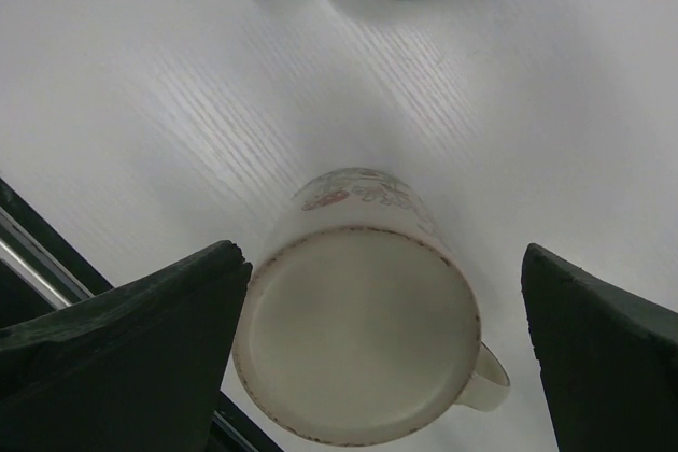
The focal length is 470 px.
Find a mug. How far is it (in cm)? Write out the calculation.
Position in the image: (359, 352)
Endpoints: (235, 364), (459, 270)
Size in the image = √((459 − 235)² + (364 − 270)²) = 243 px
True size ≈ 9.7 cm
Distance = focal length × true size / size in the image = 470 × 9.7 / 243 = 18.8 cm
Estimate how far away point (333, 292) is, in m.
0.182
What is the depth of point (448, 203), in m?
0.292
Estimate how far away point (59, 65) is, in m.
0.253
